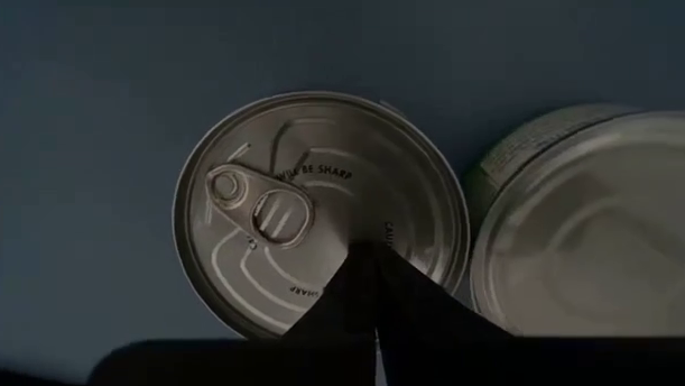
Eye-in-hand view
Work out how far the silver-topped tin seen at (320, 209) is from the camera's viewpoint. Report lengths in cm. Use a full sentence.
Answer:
The depth of the silver-topped tin seen at (320, 209) is 10.5 centimeters.
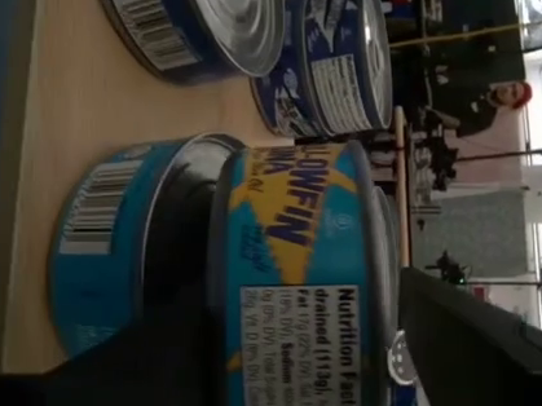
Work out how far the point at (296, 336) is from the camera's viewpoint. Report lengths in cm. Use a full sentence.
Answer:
The depth of the point at (296, 336) is 8.3 centimeters.
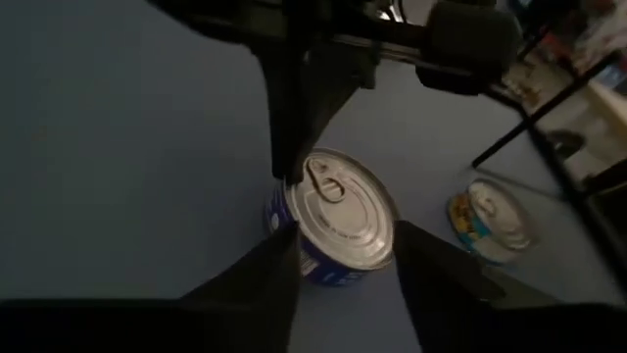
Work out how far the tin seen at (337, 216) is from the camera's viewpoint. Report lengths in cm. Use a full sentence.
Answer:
The depth of the tin seen at (337, 216) is 18.7 centimeters.
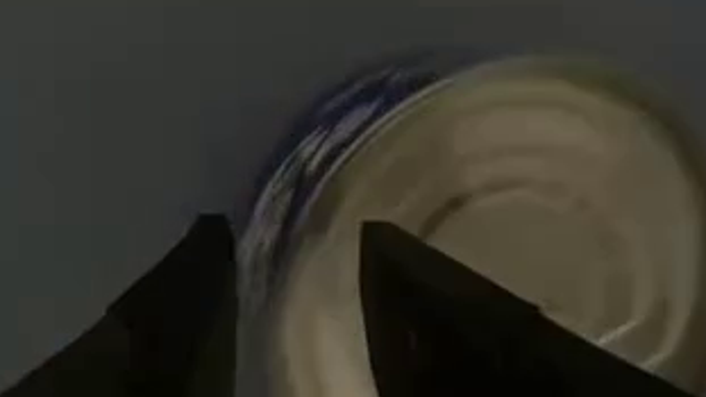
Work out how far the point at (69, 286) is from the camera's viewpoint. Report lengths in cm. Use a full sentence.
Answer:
The depth of the point at (69, 286) is 14.3 centimeters.
